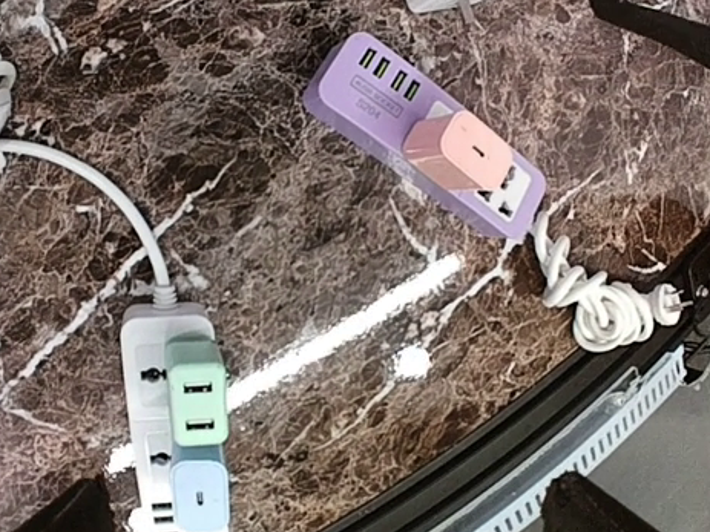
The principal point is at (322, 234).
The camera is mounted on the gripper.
Using the camera's axis convention (x right, y down, z forward), give the vector in centimeters that goes from the gripper's fingertips to the white power strip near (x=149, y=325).
-8.9, -0.8, 15.9
Find the green charger in the camera frame (x right, y down, z forward) and report its coordinates in centimeters.
-5.5, 5.5, 21.7
